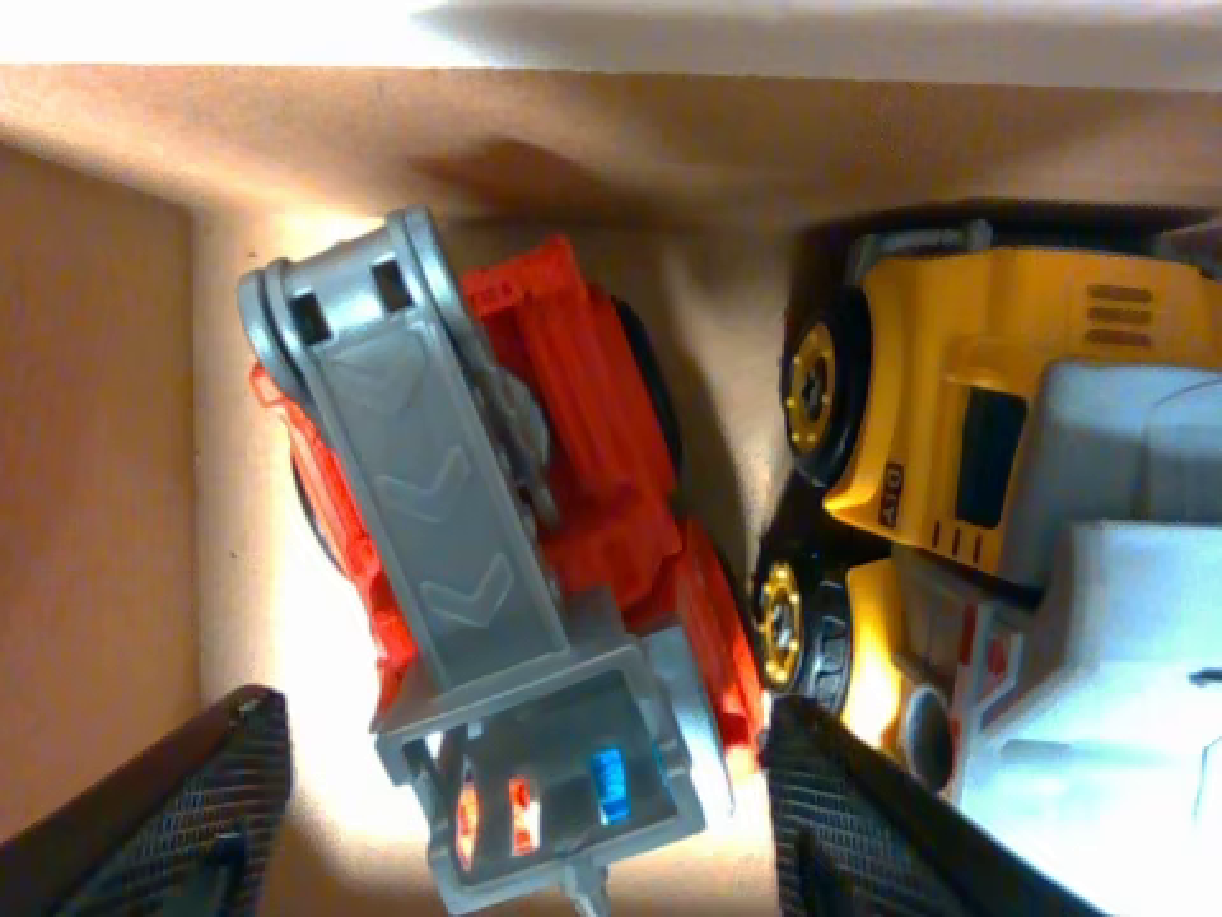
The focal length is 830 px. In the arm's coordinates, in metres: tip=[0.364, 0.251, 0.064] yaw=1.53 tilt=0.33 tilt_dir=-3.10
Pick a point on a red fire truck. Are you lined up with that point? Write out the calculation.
Red fire truck: at (482, 538)
Going straight down, the gripper lands at: (522, 725)
Gap right in the picture ~ -0.005 m
Gap up in the picture ~ 0.025 m
Picture right, in the arm's axes = (cos(yaw), sin(yaw)) = (cos(1.53), sin(1.53)) = (0.041, 0.999)
Picture up, in the arm's axes = (-sin(yaw), cos(yaw)) = (-0.999, 0.041)
Move = gap right * picture right + gap up * picture up = -0.005 * (0.041, 0.999) + 0.025 * (-0.999, 0.041) = (-0.025, -0.004) m
Goal = tip + move = (0.364, 0.251) + (-0.025, -0.004) = (0.339, 0.247) m
Distance to move = sqrt((-0.025)**2 + (-0.004)**2) = 0.025 m
Lined up (within 0.02 m)? 0.025 >= 0.02, so no
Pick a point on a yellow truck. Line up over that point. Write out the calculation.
Yellow truck: at (989, 383)
Going straight down, the gripper lands at: (522, 725)
Gap right in the picture ~ 0.059 m
Gap up in the picture ~ 0.043 m
Picture right, in the arm's axes = (cos(yaw), sin(yaw)) = (cos(1.53), sin(1.53)) = (0.041, 0.999)
Picture up, in the arm's axes = (-sin(yaw), cos(yaw)) = (-0.999, 0.041)
Move = gap right * picture right + gap up * picture up = 0.059 * (0.041, 0.999) + 0.043 * (-0.999, 0.041) = (-0.041, 0.061) m
Goal = tip + move = (0.364, 0.251) + (-0.041, 0.061) = (0.323, 0.312) m
Distance to move = sqrt((-0.041)**2 + 0.061**2) = 0.073 m
Lined up before the move (within 0.02 m)? 0.073 >= 0.02, so no
